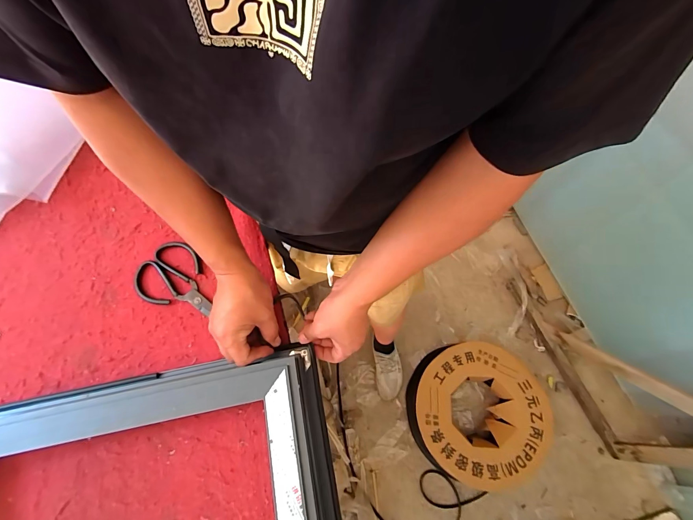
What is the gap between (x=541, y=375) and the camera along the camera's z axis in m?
1.243

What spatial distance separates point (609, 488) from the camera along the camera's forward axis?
3.659 ft

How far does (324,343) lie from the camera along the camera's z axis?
0.512m

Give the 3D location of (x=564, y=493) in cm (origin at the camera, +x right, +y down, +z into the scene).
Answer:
(77.3, 82.9, 111.8)

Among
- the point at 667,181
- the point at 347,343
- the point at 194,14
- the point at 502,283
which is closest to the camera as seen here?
the point at 194,14

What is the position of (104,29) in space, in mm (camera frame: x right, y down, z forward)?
(-148, -141, 193)

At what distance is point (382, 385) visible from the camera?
3.927 feet

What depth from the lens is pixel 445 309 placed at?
4.442 feet

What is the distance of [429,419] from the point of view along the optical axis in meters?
1.089

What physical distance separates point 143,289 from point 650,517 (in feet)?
5.617

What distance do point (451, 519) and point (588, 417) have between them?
635 mm

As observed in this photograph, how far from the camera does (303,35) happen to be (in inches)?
7.38

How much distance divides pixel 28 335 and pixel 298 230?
0.525 meters

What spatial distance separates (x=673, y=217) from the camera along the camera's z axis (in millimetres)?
938

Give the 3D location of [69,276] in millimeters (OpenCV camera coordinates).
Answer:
(-490, 30, 559)

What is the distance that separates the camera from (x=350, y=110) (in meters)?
0.195

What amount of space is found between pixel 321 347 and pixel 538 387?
98.3cm

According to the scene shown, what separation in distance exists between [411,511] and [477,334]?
0.695m

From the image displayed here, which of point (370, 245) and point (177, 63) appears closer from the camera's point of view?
point (177, 63)

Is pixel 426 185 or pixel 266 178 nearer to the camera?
pixel 266 178

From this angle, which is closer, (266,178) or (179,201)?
(266,178)

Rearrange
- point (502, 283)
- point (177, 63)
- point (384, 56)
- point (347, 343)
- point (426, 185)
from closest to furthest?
point (384, 56) < point (177, 63) < point (426, 185) < point (347, 343) < point (502, 283)

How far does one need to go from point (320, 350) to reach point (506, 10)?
46.2 centimetres
